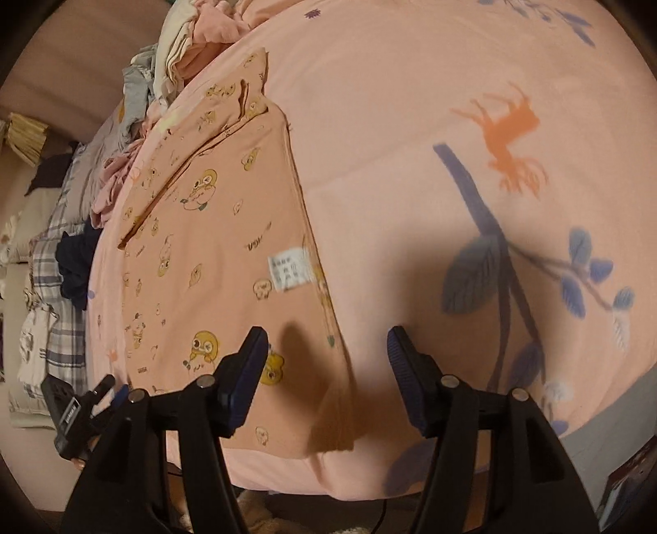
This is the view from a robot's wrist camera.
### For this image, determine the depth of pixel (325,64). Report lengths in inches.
7.2

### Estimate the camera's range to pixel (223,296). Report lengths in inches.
6.6

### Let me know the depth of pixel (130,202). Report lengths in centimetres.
37.0

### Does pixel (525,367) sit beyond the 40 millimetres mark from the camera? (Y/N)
Y.

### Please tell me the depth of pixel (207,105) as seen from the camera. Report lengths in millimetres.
289

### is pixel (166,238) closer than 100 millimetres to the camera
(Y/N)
N.

